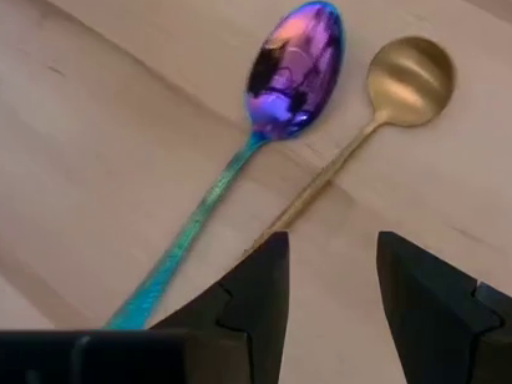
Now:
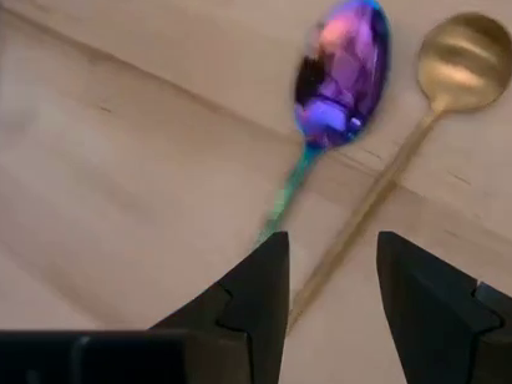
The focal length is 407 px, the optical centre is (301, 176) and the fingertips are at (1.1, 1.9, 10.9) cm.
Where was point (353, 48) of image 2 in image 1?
[309, 48]
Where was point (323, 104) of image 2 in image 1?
[273, 96]
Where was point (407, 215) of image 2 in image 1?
[338, 212]
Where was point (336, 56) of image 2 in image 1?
[293, 53]
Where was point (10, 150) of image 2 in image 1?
out of view
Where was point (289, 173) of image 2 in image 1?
[231, 159]
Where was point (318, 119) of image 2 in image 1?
[266, 109]
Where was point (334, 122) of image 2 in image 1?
[281, 115]
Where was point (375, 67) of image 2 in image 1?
[326, 70]
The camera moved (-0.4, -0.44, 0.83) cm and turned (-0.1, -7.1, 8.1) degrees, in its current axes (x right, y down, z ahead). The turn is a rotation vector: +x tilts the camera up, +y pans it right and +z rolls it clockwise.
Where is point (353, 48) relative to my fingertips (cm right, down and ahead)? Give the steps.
Match in image 1: (309, 48)
Lens distortion: small
With the camera's turn undone = (309, 48) rotated by (0.1, 7.1, -8.1) degrees = (341, 43)
Parallax in x = 341 - 353 = -12 px
Pixels from centre = 341 - 301 = 40 px
Depth = (focal length * move right - pixels from centre * move ahead) / parallax = (407 * (-0.4) - 40 * 0.83) / (-12) = (-162.8 - 33.2) / (-12) = -196 / (-12) = 16.3 cm
Right of the camera = (x - centre x) * depth / focal length = (353 - 301) * 16.3 / 407 = 2.1 cm
Down from the camera = (y - centre y) * depth / focal length = (48 - 176) * 16.3 / 407 = -5.1 cm
Offset = (right, down, depth) - fingertips = (2.1, -5.1, 16.3) - (1.1, 1.9, 10.9) = (1.0, -7.0, 5.4) cm
Between the fingers? no
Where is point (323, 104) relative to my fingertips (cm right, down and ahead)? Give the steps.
Match in image 1: (273, 96)
Lens distortion: small, but the parallax is too slight for a reliable depth
Depth by eye ≈ 17.4 cm
Right of the camera = (x - centre x) * depth / focal length = (323 - 301) * 17.4 / 407 = 0.9 cm
Down from the camera = (y - centre y) * depth / focal length = (104 - 176) * 17.4 / 407 = -3.1 cm
Offset = (right, down, depth) - fingertips = (0.9, -3.1, 17.4) - (1.1, 1.9, 10.9) = (-0.2, -5.0, 6.5) cm
Between the fingers? no
